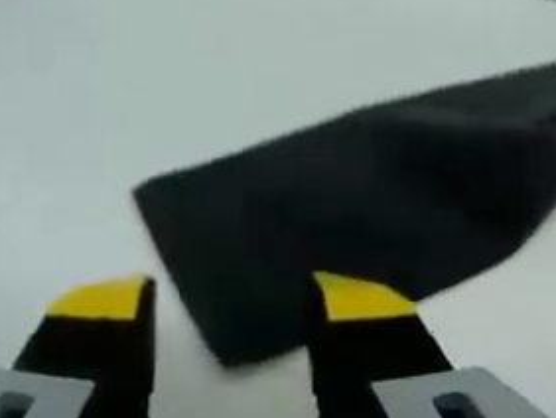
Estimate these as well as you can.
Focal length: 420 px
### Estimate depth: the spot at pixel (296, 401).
5.2 in

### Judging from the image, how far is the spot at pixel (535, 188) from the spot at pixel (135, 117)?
7.9 in

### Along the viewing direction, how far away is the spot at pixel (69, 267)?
5.9 in

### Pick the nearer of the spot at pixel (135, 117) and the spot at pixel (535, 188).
the spot at pixel (535, 188)

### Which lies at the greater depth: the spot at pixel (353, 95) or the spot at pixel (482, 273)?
the spot at pixel (353, 95)

